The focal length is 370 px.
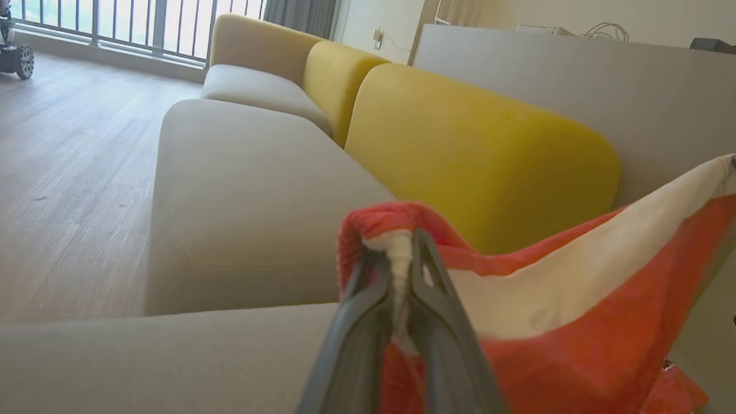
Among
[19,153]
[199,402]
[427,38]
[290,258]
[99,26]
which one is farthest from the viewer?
[99,26]

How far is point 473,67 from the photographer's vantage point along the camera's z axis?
4.559 ft

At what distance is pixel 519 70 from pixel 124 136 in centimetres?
179.1

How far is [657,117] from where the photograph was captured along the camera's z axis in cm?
76.1

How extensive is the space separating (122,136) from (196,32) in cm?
186.8

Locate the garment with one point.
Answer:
(595,343)

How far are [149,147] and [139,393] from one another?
172.1 centimetres

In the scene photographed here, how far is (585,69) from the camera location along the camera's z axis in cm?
93.8

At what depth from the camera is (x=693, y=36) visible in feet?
3.133

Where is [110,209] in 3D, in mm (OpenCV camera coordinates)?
(-841, 8, 1269)

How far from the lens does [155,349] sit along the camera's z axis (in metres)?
0.390

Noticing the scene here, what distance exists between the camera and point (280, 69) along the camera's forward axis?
2.514 metres

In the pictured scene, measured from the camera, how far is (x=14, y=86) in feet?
6.756

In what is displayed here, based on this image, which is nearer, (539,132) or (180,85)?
(539,132)

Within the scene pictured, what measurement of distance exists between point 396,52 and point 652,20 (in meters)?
1.266

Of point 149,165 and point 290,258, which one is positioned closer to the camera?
point 290,258

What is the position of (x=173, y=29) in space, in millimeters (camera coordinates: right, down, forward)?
(-1650, -1507, 3150)

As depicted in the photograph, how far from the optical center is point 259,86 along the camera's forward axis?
6.412 feet
